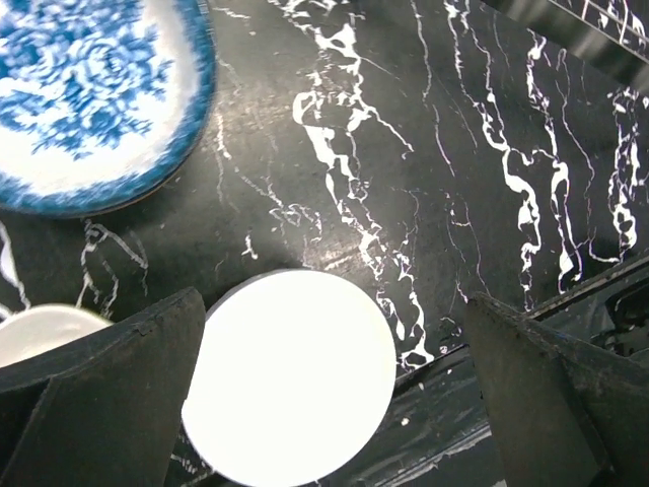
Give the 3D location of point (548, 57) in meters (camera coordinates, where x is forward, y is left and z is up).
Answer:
(0.343, -0.179, 0.149)

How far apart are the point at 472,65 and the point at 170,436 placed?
1.028 feet

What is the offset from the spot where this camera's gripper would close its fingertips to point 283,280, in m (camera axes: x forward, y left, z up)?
(0.078, 0.024, 0.000)

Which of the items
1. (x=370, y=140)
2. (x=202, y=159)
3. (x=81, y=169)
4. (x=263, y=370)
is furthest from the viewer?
(x=370, y=140)

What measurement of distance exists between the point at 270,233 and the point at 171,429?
0.175 m

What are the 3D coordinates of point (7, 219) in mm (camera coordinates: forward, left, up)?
(243, 173, 13)

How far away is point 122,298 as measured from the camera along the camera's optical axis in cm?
26.4

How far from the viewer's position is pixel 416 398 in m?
0.336

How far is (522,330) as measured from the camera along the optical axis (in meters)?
0.103

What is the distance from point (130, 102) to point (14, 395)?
17.2 centimetres

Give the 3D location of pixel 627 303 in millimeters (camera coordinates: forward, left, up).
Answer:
(390, -279, -56)

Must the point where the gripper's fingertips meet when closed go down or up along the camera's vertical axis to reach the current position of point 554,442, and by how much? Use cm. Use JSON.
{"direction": "down", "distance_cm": 2.1}

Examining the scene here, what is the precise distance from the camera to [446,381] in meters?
0.343

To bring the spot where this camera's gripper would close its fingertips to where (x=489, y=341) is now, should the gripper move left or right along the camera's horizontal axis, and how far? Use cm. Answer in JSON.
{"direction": "right", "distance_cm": 4.4}

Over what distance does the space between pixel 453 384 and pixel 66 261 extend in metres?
0.286

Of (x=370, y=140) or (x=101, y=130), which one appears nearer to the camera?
(x=101, y=130)

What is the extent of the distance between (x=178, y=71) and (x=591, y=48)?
25.7cm

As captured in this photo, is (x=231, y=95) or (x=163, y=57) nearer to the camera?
(x=163, y=57)

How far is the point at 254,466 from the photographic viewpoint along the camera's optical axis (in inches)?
9.13

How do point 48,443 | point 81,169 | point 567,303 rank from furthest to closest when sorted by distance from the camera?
point 567,303 > point 81,169 > point 48,443

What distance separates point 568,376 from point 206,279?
0.231 m

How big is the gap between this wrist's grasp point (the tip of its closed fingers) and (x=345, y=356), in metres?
0.107

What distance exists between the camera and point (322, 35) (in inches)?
11.30

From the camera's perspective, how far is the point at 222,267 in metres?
0.280

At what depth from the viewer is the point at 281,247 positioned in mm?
291

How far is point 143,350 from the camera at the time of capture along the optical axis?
10.5 centimetres

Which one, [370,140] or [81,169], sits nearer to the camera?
[81,169]
